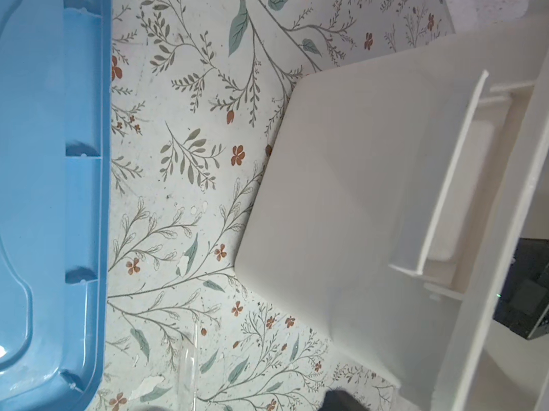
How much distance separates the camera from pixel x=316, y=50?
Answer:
About 354 millimetres
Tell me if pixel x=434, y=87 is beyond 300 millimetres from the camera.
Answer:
No
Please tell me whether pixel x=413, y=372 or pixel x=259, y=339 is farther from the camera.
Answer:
Pixel x=259, y=339
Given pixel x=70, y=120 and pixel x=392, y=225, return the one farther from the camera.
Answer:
Pixel x=392, y=225
